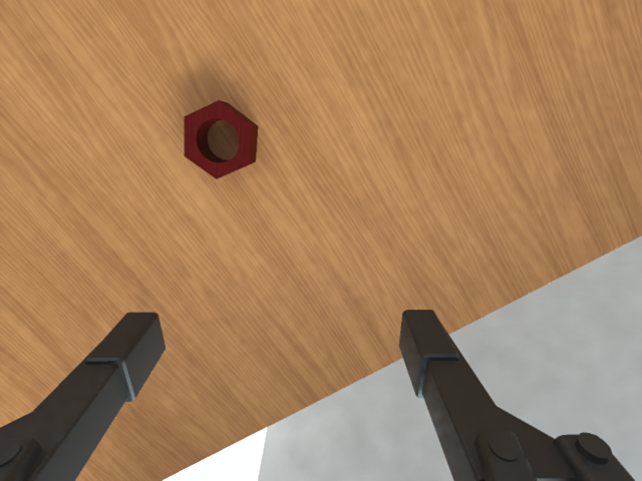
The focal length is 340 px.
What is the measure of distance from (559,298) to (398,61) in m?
0.612

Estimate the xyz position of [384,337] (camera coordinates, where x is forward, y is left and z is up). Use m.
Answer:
(0.259, -0.049, -0.075)

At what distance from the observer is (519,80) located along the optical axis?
20.3 centimetres

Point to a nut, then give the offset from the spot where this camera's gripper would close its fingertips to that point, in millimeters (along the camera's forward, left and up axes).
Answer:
(201,144), offset (105, 61, 83)

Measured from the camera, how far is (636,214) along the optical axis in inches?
8.99

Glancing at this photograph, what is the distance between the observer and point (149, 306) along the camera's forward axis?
25.1 centimetres

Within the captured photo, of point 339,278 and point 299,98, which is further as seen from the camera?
point 339,278

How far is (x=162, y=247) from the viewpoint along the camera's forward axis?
0.775 ft

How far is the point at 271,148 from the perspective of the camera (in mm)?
215

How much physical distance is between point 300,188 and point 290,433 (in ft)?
2.190

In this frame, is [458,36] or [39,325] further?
[39,325]

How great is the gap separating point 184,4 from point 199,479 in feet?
4.542

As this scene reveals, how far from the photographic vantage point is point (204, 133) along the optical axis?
0.205m

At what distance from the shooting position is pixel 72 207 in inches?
8.96

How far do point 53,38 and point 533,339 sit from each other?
27.79 inches

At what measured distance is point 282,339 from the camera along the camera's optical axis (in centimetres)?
25.9

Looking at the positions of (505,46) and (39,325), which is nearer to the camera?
(505,46)

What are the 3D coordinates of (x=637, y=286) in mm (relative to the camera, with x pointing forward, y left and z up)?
(549, -519, -75)
